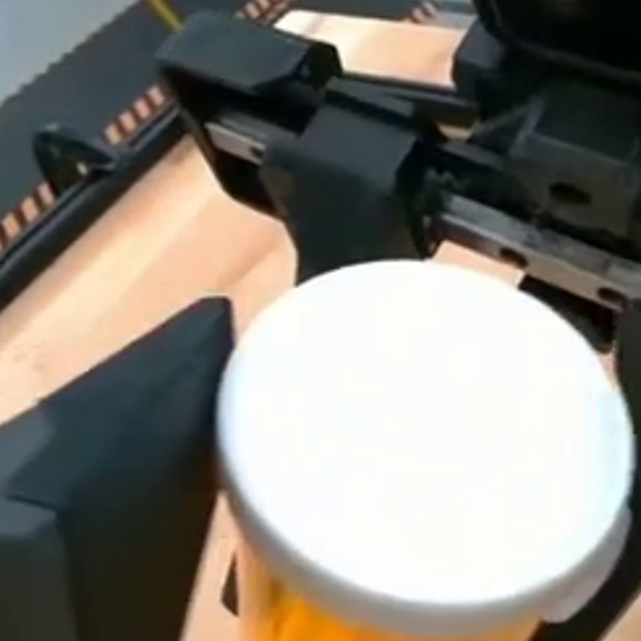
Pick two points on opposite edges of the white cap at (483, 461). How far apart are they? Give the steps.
Real size: about 4.3 cm
Endpoints: (221, 461), (634, 461)
Size in the image = 634 - 221 = 413 px
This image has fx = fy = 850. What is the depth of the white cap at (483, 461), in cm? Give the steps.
Depth = focal length * real size / size in the image = 850 * 4.3 / 413 = 8.8 cm
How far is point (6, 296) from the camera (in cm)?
50.5
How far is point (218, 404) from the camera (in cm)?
9.4
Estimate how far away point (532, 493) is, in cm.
8.4
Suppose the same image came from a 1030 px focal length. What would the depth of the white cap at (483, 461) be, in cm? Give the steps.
Depth = focal length * real size / size in the image = 1030 * 4.3 / 413 = 10.7 cm
